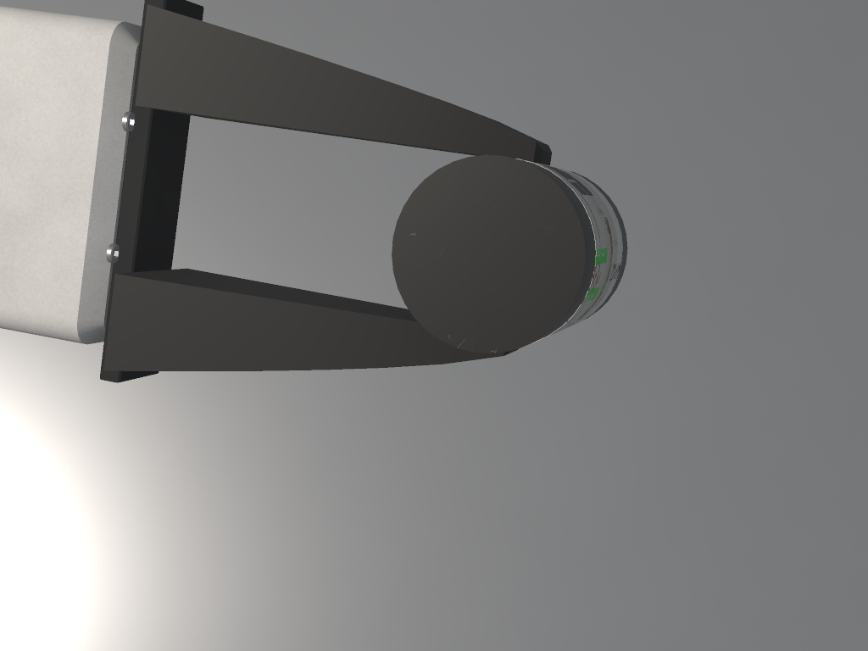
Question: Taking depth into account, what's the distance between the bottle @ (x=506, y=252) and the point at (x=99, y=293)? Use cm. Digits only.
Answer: 12.2

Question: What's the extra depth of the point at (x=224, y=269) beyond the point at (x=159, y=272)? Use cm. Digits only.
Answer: 16.0

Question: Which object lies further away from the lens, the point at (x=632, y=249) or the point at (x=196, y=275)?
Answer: point at (x=632, y=249)

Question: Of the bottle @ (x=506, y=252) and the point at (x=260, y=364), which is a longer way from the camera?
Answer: point at (x=260, y=364)

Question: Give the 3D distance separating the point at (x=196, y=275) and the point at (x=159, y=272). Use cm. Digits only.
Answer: 1.0

